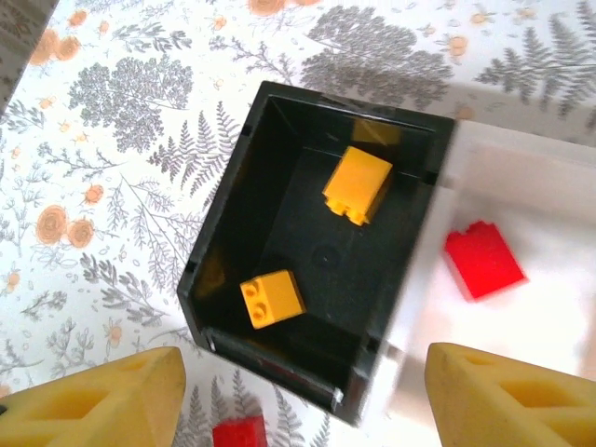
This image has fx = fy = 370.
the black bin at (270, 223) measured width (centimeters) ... 11.7
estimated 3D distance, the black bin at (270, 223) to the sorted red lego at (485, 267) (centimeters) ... 15.2
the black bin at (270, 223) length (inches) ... 7.1
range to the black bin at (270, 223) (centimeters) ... 28.3
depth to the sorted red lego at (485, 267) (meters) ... 0.210
